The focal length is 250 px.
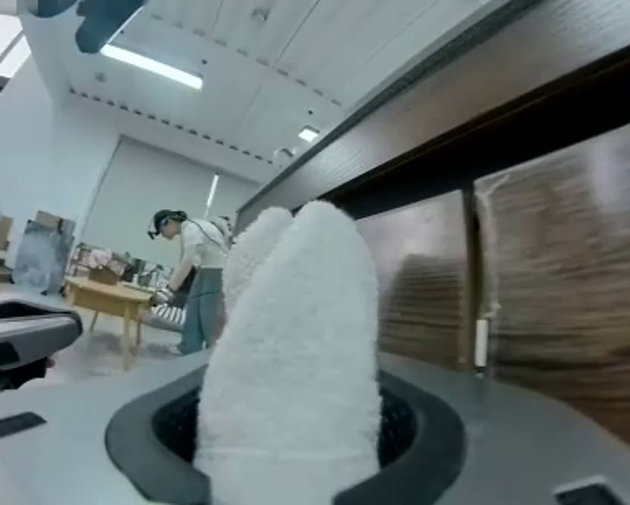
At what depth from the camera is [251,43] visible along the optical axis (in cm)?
200.3

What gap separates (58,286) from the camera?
2.347 metres

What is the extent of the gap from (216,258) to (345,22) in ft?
7.808

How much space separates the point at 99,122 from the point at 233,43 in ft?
9.275

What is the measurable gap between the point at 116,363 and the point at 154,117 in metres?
3.825

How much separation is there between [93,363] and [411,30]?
3549 millimetres

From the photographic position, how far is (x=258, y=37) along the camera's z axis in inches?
75.70

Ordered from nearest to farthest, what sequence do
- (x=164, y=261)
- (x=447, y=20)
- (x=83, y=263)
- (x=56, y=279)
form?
(x=447, y=20) < (x=56, y=279) < (x=83, y=263) < (x=164, y=261)

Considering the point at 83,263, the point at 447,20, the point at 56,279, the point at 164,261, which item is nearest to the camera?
the point at 447,20

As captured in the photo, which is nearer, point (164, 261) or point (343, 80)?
point (343, 80)

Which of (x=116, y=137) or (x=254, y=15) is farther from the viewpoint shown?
(x=116, y=137)

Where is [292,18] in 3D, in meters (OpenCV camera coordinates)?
(-0.153, -2.147, 1.721)

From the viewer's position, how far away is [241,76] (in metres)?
2.448

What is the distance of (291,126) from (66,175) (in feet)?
11.910

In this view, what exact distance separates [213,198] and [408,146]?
449.2 centimetres

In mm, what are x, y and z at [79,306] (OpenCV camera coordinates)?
(-1318, 353, 1069)

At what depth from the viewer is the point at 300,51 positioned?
6.874 feet

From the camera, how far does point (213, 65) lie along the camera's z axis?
7.411ft

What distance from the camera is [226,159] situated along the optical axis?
13.476 feet

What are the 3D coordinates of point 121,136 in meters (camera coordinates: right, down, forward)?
(-3.223, -1.883, 3.147)

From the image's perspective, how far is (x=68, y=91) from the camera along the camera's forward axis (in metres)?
2.397

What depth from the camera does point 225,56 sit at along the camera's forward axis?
206.2 cm

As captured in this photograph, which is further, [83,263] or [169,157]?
[169,157]
